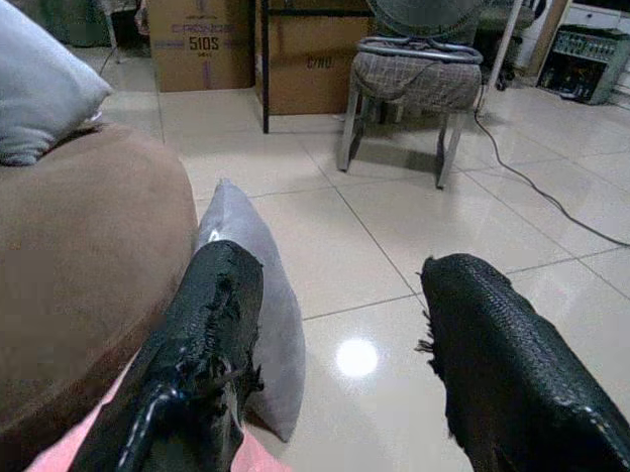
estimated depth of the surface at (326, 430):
741mm
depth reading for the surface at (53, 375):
404mm
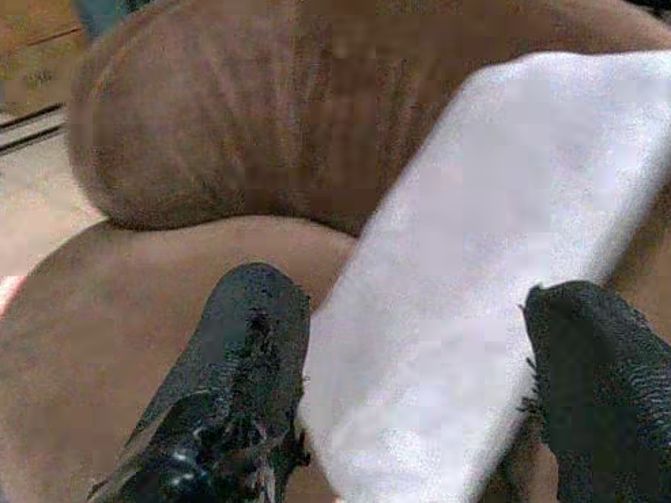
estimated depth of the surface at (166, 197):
809mm
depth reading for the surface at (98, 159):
762mm
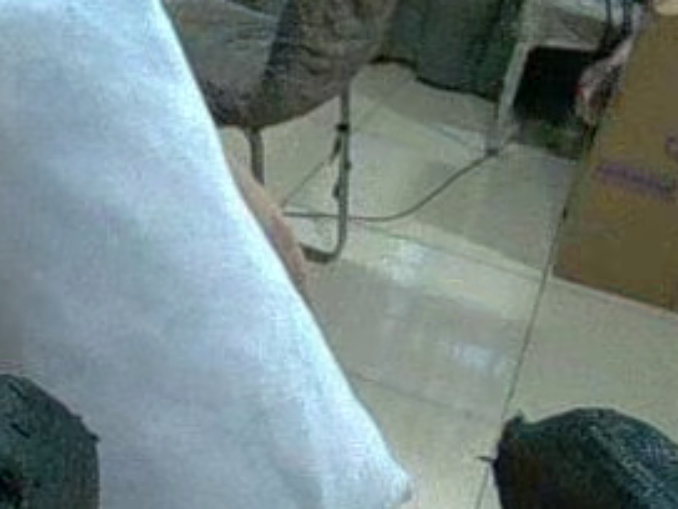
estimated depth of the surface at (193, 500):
544mm
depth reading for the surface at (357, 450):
612mm
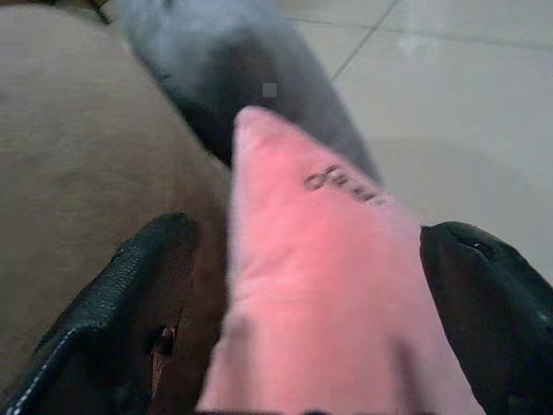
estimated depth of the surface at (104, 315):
62mm
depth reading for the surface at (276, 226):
186mm
